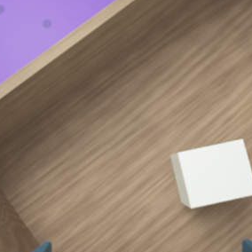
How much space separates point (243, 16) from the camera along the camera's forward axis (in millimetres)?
215

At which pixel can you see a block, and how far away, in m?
(214,174), 0.168 m

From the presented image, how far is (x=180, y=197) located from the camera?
0.192 meters

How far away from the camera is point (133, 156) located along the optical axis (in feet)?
0.649

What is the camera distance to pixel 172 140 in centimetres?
20.0

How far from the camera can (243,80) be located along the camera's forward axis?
207 mm

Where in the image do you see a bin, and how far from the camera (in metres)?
(183,79), 0.207 metres

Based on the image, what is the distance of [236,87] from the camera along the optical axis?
0.206 metres

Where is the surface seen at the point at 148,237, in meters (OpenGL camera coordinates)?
(0.016, -0.078, -0.189)

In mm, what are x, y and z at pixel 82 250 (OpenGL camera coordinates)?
(-30, -87, -188)

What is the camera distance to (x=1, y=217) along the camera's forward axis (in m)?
0.168

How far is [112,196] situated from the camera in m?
0.193
